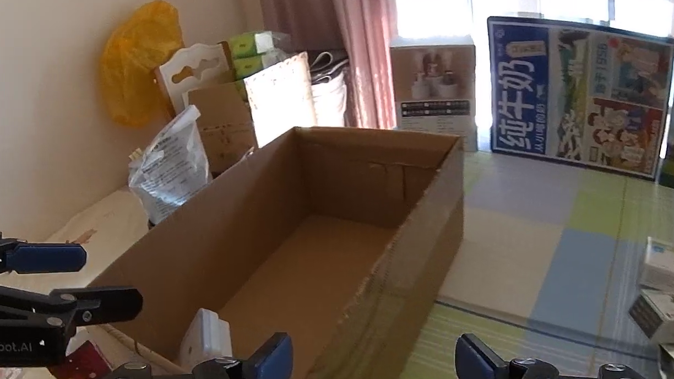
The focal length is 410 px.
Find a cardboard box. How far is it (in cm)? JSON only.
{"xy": [434, 71], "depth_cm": 57.8}
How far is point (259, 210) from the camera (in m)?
0.455
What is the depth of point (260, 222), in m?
0.458
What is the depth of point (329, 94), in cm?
149.8
